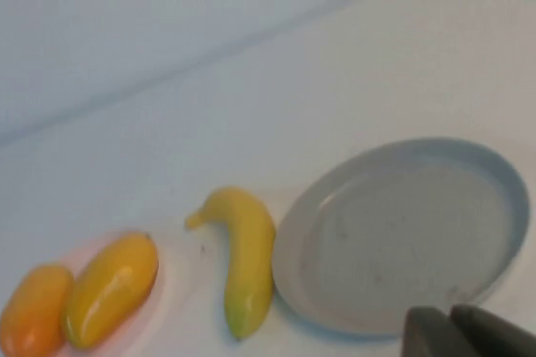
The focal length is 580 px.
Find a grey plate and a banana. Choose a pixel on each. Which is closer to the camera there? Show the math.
Grey plate: at (417, 221), depth ≈ 45.0 cm
Banana: at (229, 206), depth ≈ 54.4 cm
Comparison: 45.0 < 54.4
Closer to the camera: grey plate
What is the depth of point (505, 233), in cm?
39.9
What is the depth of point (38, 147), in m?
1.021
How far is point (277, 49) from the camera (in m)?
0.792
